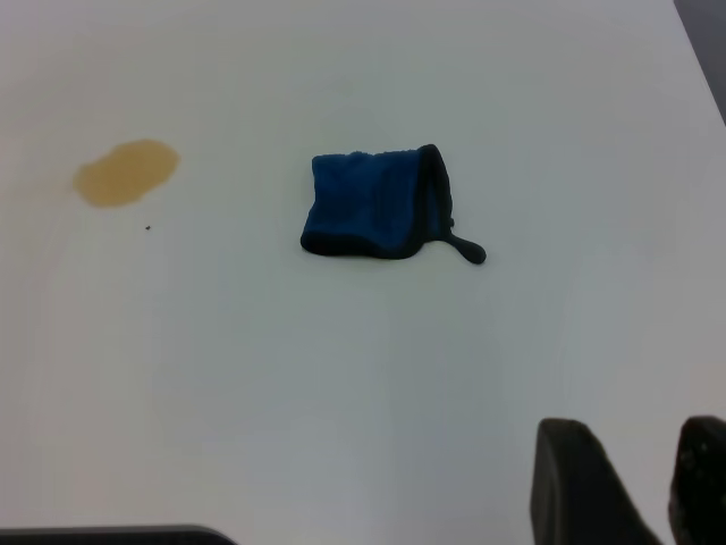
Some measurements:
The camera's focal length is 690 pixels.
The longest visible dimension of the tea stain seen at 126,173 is 9.0 centimeters.
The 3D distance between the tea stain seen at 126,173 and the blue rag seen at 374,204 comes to 22.7 centimeters.
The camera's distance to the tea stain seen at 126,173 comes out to 61.9 centimeters.
